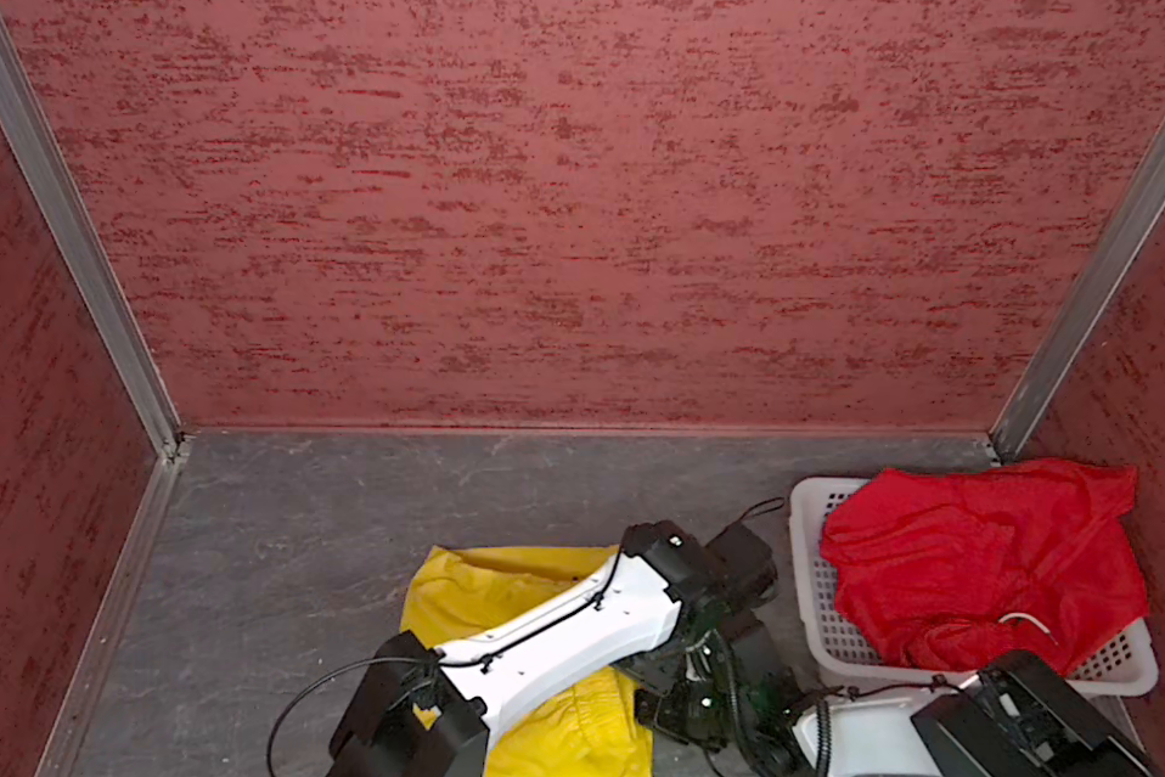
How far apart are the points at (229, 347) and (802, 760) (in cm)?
88.1
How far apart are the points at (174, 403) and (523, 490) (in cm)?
51.3
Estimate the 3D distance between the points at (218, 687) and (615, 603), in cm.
56.7
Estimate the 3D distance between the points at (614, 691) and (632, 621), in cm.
29.8
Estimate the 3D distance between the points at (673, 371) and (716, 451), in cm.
13.0
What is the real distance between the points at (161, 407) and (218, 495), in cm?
16.1
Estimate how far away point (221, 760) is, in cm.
92.8
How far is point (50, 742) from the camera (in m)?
0.99
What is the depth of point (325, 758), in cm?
92.9
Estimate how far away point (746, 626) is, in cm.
78.3
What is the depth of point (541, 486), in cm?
118.2
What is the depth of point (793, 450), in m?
1.24
